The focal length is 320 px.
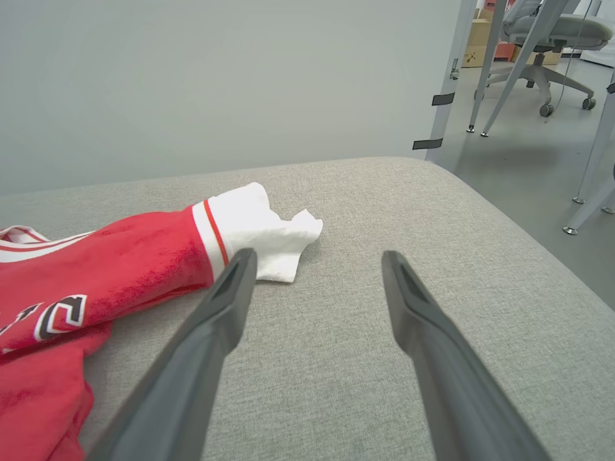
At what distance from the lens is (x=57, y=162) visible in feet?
1.926

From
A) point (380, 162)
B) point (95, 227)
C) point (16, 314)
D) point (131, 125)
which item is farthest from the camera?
point (131, 125)

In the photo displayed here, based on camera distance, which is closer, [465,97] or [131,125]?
[131,125]

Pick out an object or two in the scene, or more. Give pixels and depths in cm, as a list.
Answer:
- office chair (557, 34): 147.7 cm
- pale wall (155, 83): 53.3 cm

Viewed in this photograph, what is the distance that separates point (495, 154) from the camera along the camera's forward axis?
53.46 inches

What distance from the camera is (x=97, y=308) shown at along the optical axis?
7.37 inches

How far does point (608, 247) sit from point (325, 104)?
0.906 m

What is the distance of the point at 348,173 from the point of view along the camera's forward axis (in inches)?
16.44

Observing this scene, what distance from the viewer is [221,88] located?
0.553 metres

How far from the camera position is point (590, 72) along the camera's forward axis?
2.377 metres

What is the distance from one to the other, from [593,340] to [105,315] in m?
0.331

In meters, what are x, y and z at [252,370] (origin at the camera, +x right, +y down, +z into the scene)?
(-0.034, 0.088, 0.198)

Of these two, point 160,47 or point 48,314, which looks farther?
point 160,47

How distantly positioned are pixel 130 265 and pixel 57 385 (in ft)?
0.258

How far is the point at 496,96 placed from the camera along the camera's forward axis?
1858 millimetres

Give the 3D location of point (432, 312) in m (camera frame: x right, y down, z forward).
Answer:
(0.032, 0.021, 0.079)

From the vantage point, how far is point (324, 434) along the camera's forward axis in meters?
0.172

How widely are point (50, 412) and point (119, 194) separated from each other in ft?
0.940
